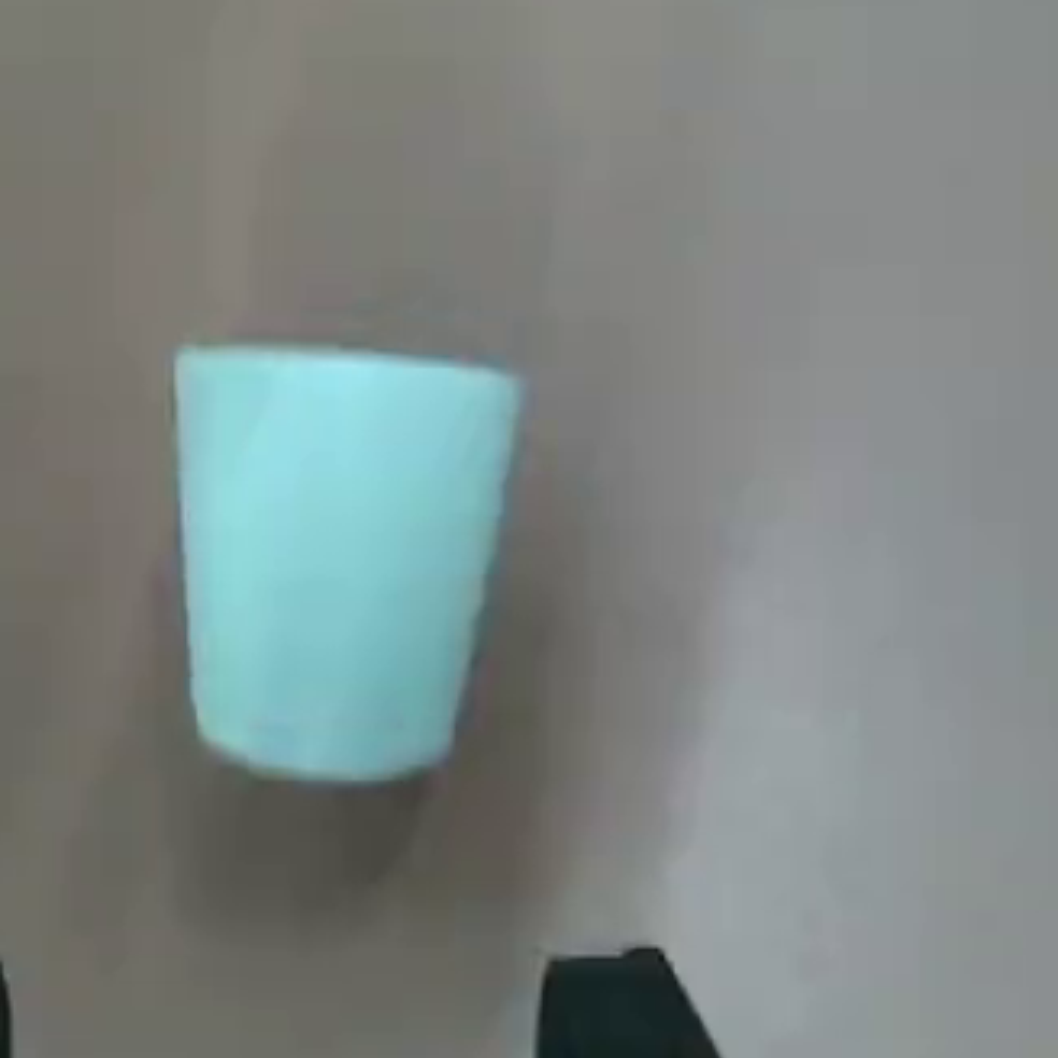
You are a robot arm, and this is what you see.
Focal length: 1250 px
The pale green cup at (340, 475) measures 0.06 m across.
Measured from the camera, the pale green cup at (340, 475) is 0.24 m away.
